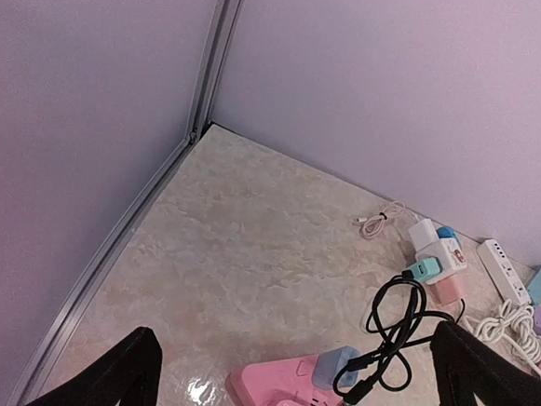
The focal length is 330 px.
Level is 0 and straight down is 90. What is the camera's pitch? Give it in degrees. 47
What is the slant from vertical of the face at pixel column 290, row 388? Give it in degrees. 79
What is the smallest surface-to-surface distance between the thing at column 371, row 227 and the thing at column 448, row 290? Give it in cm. 12.4
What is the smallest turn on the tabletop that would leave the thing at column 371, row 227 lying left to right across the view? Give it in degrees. 28
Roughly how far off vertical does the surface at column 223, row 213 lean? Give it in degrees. 90
